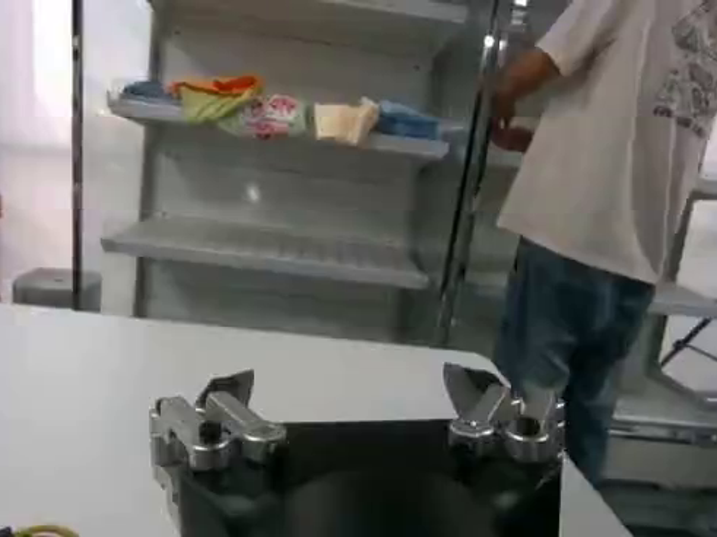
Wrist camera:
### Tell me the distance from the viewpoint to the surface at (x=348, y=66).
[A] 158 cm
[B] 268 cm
[A]

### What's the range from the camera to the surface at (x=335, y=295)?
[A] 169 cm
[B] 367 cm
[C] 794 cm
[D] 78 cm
[A]

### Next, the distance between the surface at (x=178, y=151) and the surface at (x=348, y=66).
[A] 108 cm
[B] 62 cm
[B]

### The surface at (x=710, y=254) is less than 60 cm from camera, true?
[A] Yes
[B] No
[B]

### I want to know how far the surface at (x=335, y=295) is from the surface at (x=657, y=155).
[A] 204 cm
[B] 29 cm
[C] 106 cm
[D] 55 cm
[C]

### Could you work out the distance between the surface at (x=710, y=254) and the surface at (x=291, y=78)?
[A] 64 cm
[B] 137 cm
[B]

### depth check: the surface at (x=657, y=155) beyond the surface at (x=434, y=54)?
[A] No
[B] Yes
[A]

